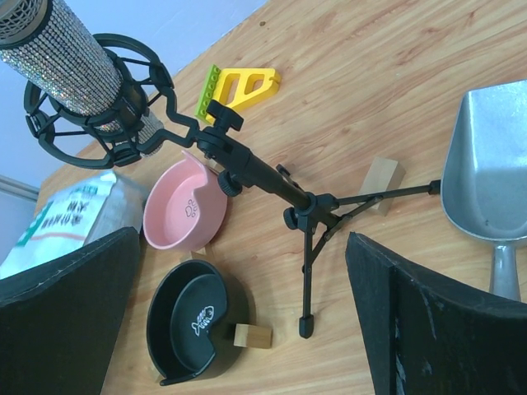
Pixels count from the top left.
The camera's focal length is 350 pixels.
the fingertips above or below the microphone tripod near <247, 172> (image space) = Below.
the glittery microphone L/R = Left.
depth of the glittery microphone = 5.9 inches.
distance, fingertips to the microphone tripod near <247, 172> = 4.4 inches.
